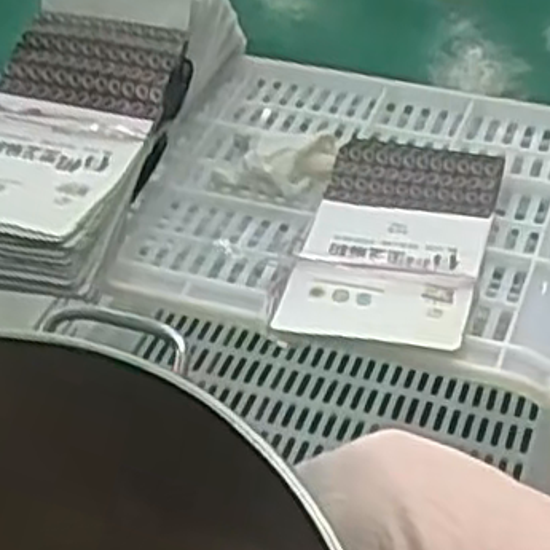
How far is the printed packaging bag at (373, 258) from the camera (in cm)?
81.1
